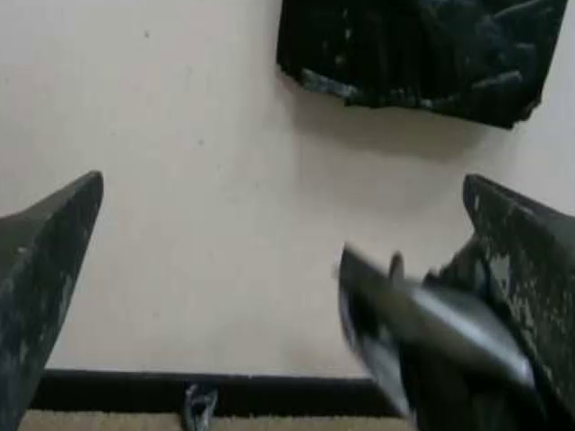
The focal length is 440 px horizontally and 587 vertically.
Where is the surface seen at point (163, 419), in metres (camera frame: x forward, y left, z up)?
(0.657, 0.188, -0.232)

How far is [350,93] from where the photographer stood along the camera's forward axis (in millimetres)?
498

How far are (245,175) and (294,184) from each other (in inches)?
2.62

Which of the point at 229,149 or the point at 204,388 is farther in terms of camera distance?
the point at 204,388

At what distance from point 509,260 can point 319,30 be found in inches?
15.79

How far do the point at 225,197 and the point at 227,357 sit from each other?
7.91 inches

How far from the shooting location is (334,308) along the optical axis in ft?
2.189

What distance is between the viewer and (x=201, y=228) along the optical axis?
22.88 inches

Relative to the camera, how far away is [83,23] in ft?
1.531

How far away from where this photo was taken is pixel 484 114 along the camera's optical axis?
52.2 cm

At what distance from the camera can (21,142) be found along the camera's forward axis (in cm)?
49.9

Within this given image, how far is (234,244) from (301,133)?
14.6cm

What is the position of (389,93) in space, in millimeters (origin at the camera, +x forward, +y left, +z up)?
(500, -114, 103)

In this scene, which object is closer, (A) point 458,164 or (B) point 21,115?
(B) point 21,115

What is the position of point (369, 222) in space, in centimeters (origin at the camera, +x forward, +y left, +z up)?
(62.3, -11.2, -0.7)

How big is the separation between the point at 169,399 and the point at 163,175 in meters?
0.274

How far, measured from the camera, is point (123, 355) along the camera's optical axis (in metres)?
0.631

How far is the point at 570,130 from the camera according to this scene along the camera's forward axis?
620mm

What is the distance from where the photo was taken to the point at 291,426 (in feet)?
2.289

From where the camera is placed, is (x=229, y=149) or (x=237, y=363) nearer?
(x=229, y=149)

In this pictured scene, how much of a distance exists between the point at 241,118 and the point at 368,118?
0.536 ft
